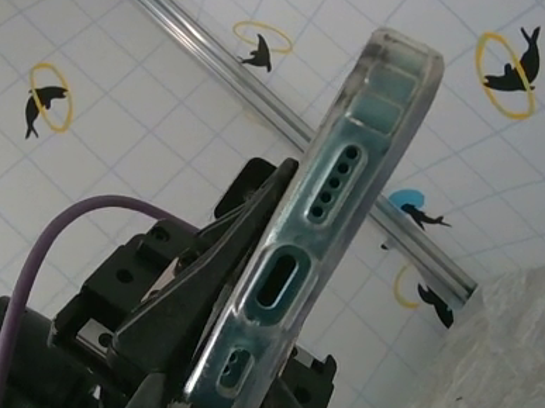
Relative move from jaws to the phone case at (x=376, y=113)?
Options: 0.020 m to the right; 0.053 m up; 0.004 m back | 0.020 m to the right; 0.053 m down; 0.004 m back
0.020 m to the right; 0.053 m up; 0.004 m back
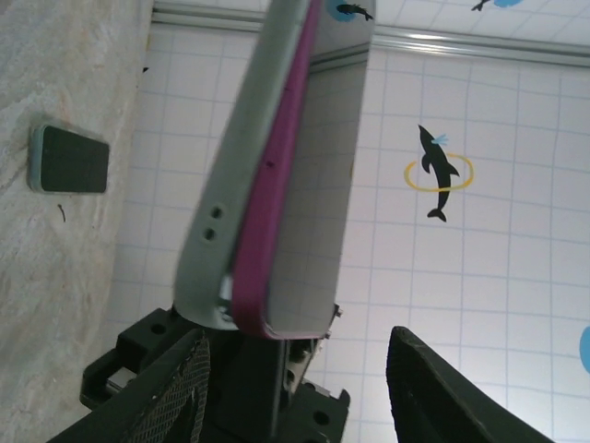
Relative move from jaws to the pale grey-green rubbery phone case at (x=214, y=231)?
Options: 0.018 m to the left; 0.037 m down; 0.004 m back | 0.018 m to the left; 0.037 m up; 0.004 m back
0.018 m to the left; 0.037 m up; 0.004 m back
